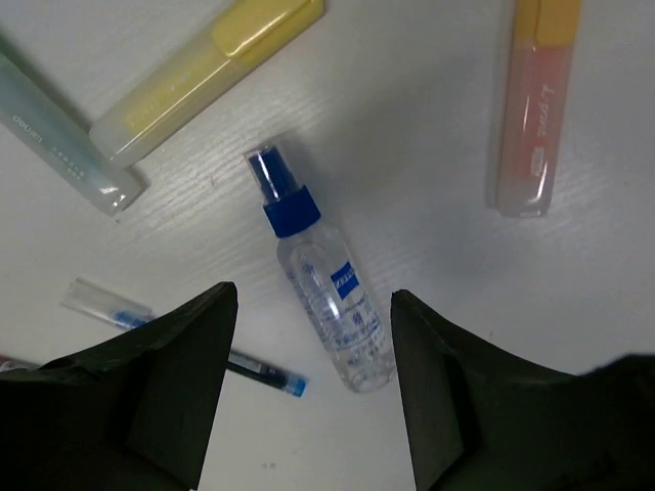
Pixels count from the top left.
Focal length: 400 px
Question: From the point at (336, 231), how far is the blue-capped bottle at (325, 297)? Use a full sentence.
Answer: The real-world distance between the point at (336, 231) and the blue-capped bottle at (325, 297) is approximately 33 mm.

Question: If I'm looking through this camera, how far away is the blue-capped bottle at (325, 297)? Use a full sentence.
Answer: Measured from the camera, the blue-capped bottle at (325, 297) is 184 mm away.

Question: In this picture, how far from the camera is the point at (543, 291)? Answer in a sentence.
Answer: The distance between the camera and the point at (543, 291) comes out to 212 mm.

